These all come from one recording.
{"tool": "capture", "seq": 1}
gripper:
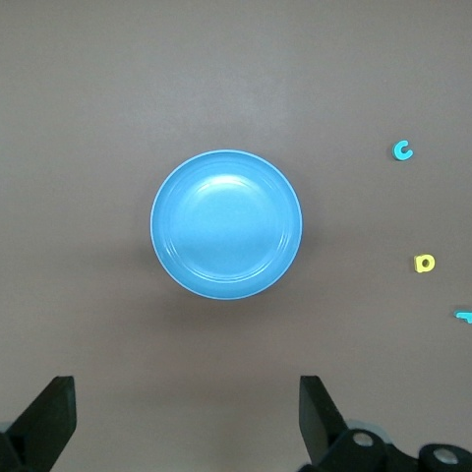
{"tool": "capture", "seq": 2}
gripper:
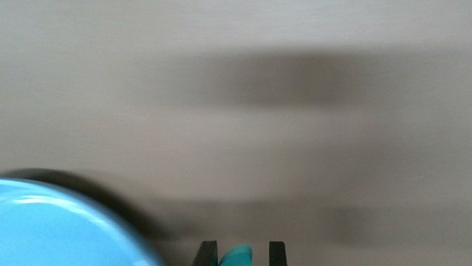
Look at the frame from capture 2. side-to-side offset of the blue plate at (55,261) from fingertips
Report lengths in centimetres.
13.5 cm left, more or less.
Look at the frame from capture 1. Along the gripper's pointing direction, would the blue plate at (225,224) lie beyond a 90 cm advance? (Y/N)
N
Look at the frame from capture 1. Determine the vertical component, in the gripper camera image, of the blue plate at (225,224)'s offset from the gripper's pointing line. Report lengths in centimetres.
Roughly 5.2 cm up.
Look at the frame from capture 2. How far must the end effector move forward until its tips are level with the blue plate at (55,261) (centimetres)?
It's 6.2 cm.
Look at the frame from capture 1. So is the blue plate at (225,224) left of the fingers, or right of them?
Easy: right.
